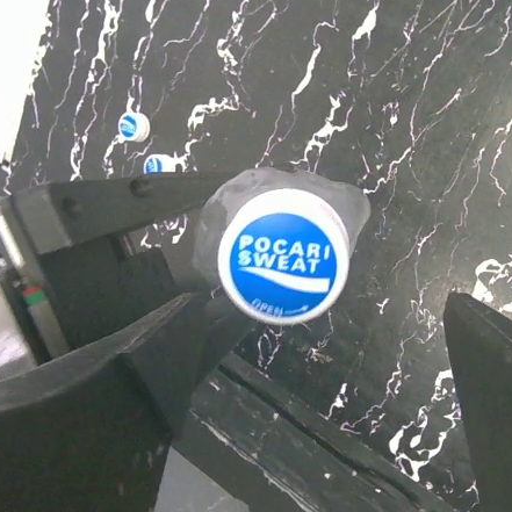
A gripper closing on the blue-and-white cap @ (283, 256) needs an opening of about 0.030 metres.
